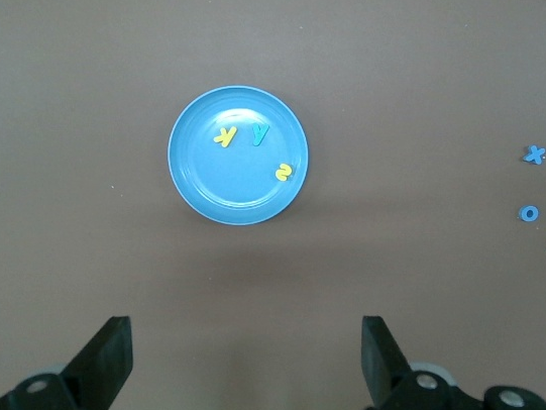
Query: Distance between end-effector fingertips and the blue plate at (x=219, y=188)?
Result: 41.7 cm
